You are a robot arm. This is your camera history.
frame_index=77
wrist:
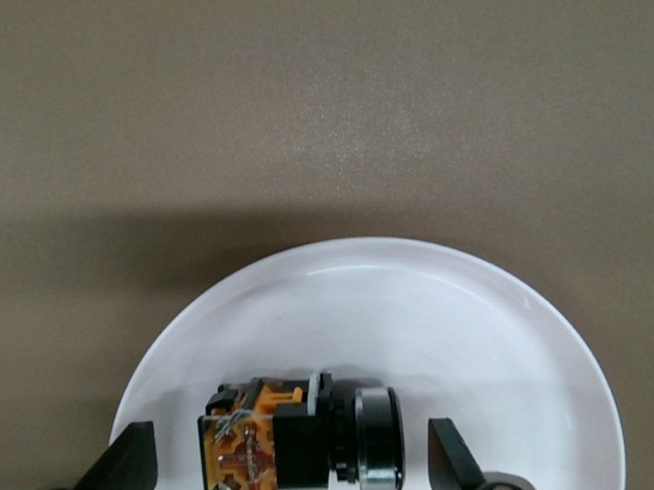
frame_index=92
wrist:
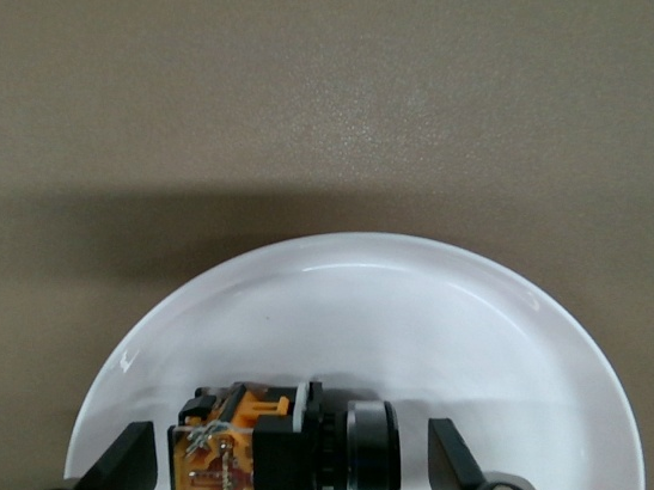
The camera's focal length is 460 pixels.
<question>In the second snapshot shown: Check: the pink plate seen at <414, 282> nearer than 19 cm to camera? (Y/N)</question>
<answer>Y.</answer>
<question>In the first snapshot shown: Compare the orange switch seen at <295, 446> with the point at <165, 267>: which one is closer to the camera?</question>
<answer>That would be the orange switch seen at <295, 446>.</answer>
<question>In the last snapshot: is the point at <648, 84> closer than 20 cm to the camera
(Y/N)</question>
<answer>Y.</answer>
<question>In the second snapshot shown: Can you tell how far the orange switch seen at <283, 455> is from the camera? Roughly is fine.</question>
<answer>13 cm, roughly.</answer>
